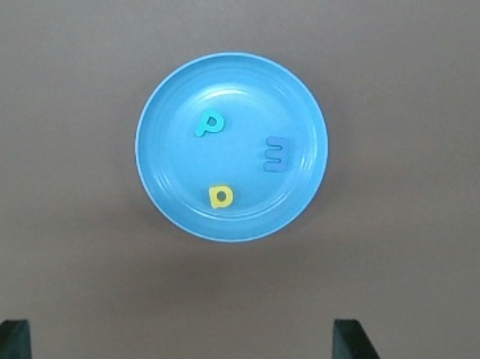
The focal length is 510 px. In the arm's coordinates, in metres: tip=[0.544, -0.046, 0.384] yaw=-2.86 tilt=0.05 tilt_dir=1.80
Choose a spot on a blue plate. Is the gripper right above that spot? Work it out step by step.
Blue plate: pixel (230, 139)
Where the gripper would land: (207, 147)
Error right in the image ≈ 0.025 m
Error up in the image ≈ 0.008 m
Image right, in the arm's axes = (cos(yaw), sin(yaw)) = (cos(-2.86), sin(-2.86)) = (-0.961, -0.278)
Image up, in the arm's axes = (-sin(yaw), cos(yaw)) = (0.278, -0.961)
Move = error right × image right + error up × image up = 0.025 × (-0.961, -0.278) + 0.008 × (0.278, -0.961) = (-0.022, -0.015) m
Target = tip + move = (0.544, -0.046) + (-0.022, -0.015) = (0.522, -0.061) m
Length of the move = √((-0.022)² + (-0.015)²) = 0.027 m
Lined up (within 0.02 m)? 0.027 ≥ 0.02, so no
